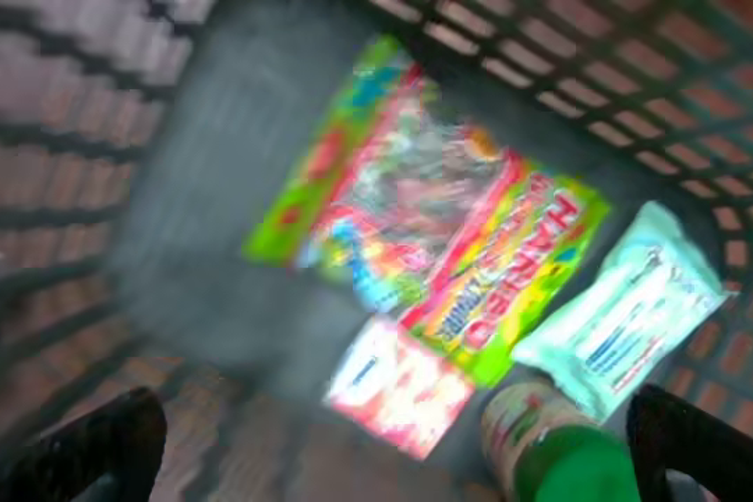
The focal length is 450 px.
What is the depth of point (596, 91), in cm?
22.6
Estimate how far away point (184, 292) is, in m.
0.264
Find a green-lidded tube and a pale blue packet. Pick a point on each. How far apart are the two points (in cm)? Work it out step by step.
Green-lidded tube: pixel (564, 453), depth: about 22.6 cm
Pale blue packet: pixel (621, 307), depth: about 27.4 cm
Gap across the image: about 8.5 cm
Depth gap = 27.4 - 22.6 = 4.8 cm
Distance = sqrt(gap across the image^2 + depth gap^2) = sqrt(8.5^2 + 4.8^2) = 9.8 cm
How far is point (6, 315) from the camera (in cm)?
19.0
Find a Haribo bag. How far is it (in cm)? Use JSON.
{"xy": [511, 265], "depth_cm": 27.8}
